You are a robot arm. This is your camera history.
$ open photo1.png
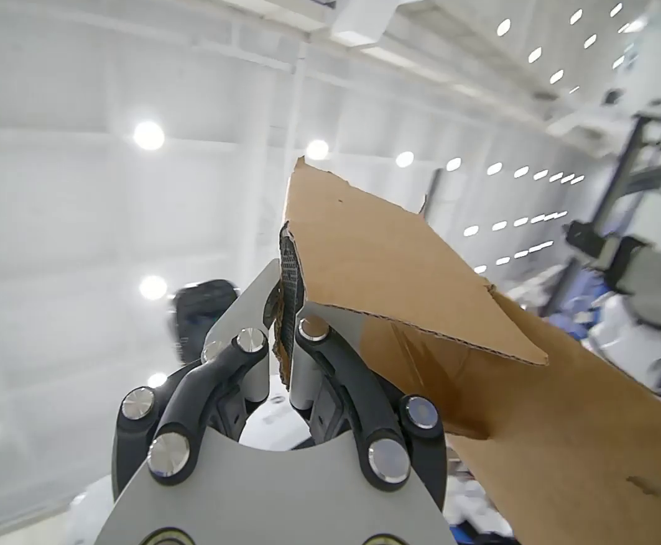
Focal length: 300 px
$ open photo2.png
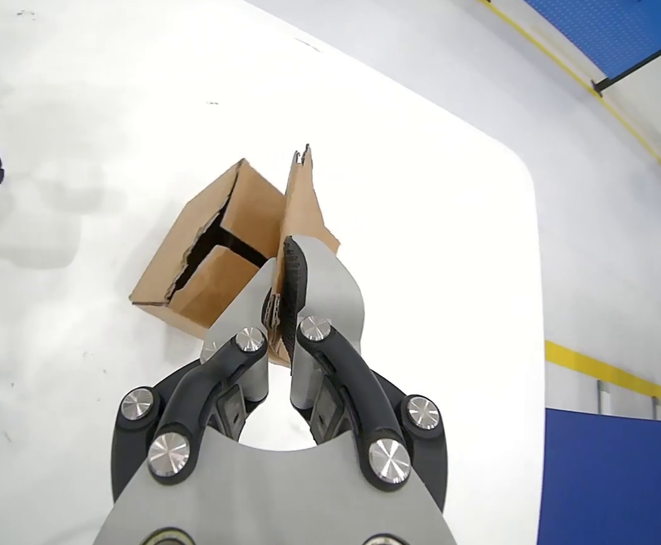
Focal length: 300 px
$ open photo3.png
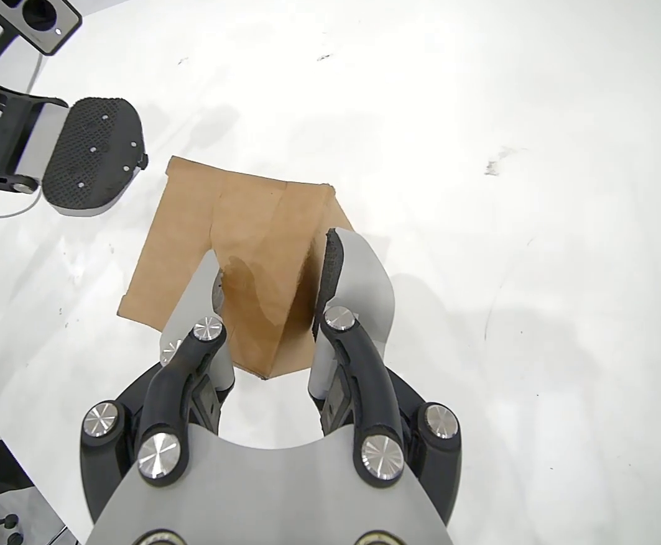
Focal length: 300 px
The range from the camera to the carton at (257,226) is 0.1 metres.
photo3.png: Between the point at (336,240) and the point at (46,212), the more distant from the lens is the point at (46,212).
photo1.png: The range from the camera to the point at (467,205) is 5.7 metres.
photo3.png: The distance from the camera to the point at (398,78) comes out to 0.2 metres.
